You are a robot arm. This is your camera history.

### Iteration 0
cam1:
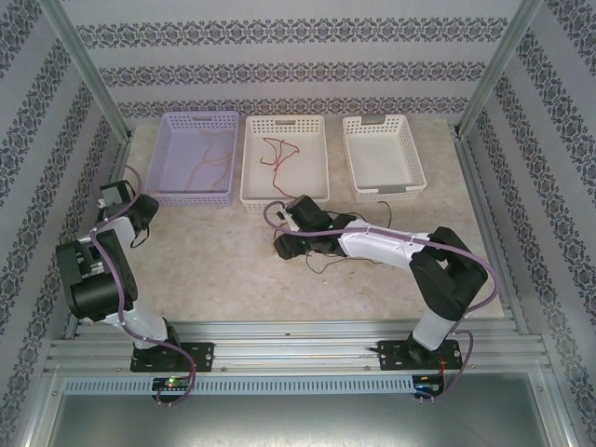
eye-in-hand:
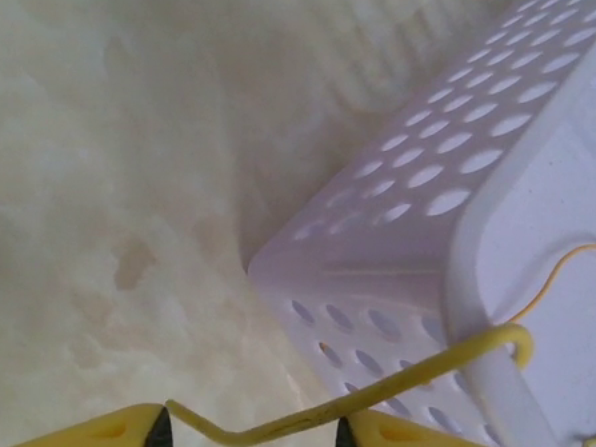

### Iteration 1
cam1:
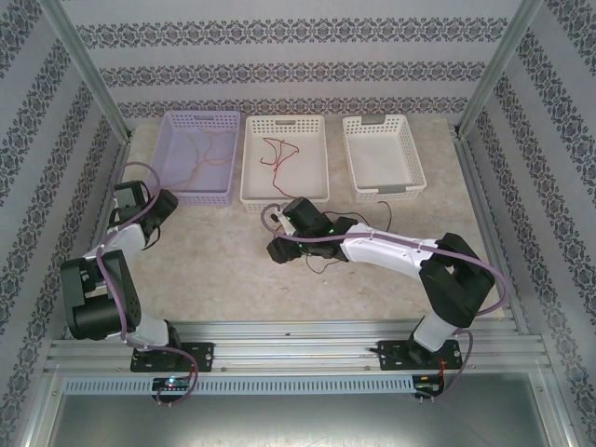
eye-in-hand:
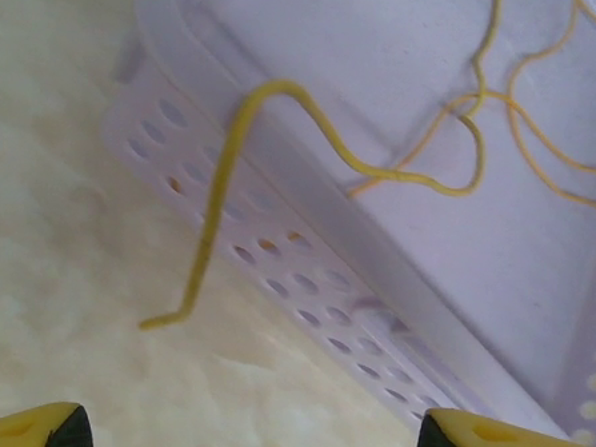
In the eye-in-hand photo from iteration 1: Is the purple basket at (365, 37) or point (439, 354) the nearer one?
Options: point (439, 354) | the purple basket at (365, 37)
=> point (439, 354)
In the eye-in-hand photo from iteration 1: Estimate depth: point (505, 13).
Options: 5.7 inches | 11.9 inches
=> 11.9 inches
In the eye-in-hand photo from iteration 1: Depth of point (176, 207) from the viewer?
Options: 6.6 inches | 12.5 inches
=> 6.6 inches
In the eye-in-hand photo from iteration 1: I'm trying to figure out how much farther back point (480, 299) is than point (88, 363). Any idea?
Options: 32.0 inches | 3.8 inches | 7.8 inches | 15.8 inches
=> 3.8 inches
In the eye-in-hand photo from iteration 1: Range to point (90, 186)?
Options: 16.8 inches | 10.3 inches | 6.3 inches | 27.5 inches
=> 6.3 inches
